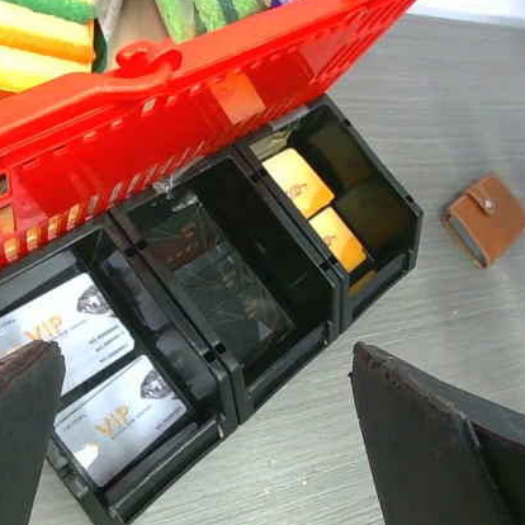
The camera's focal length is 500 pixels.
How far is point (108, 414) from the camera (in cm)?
36.7
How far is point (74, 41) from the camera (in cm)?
30.2
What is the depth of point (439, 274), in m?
0.53
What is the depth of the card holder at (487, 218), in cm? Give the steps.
Actual size: about 7.9 cm
Edge pixels: (464, 192), (509, 247)
Size in pixels = sqrt((509 - 464)^2 + (247 - 192)^2) = 71 px
Depth = focal length * actual size / size in pixels = 500 * 7.9 / 71 = 55.6 cm
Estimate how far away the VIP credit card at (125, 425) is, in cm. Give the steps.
Actual size: about 5.7 cm
Edge pixels: (96, 388), (144, 449)
Size in pixels = sqrt((144 - 96)^2 + (449 - 388)^2) = 78 px
Depth = focal length * actual size / size in pixels = 500 * 5.7 / 78 = 36.5 cm
